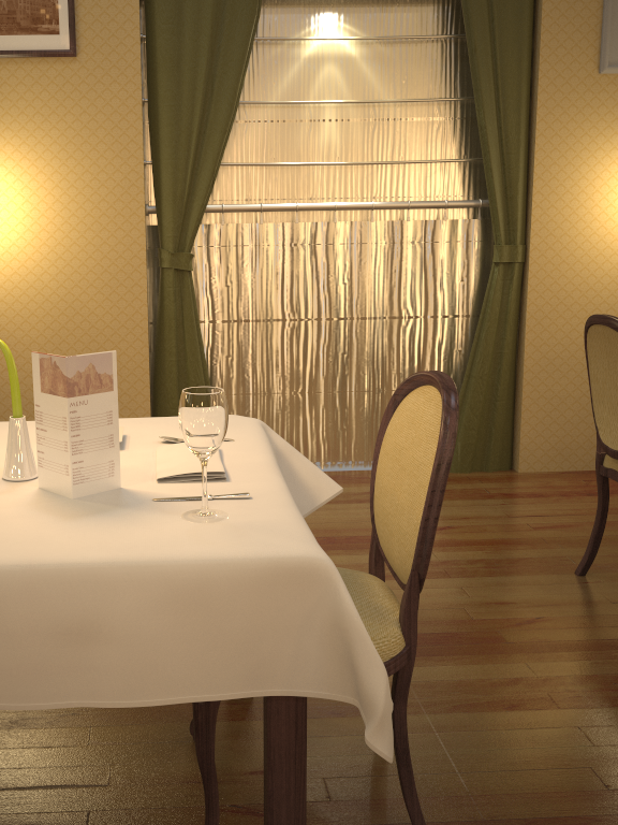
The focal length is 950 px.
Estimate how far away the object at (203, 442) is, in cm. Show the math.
Endpoints: (203, 386), (203, 522)
Actual size ~ 24.0 cm
Apparent size = 522 - 386 = 136 px
Depth = focal length * actual size / apparent size = 950 * 24.0 / 136 = 167.6 cm
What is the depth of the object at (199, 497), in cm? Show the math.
Endpoints: (153, 500), (251, 495)
Actual size ~ 18.5 cm
Apparent size = sqrt((251 - 153)**2 + (500 - 495)**2) = 98 px
Depth = focal length * actual size / apparent size = 950 * 18.5 / 98 = 179.3 cm
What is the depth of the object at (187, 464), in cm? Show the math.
Endpoints: (156, 463), (222, 461)
Actual size ~ 14.4 cm
Apparent size = sqrt((222 - 156)**2 + (463 - 461)**2) = 66 px
Depth = focal length * actual size / apparent size = 950 * 14.4 / 66 = 207.3 cm
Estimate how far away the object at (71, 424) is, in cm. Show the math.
Endpoints: (74, 355), (81, 497)
Actual size ~ 27.3 cm
Apparent size = sqrt((81 - 74)**2 + (497 - 355)**2) = 142 px
Depth = focal length * actual size / apparent size = 950 * 27.3 / 142 = 182.6 cm
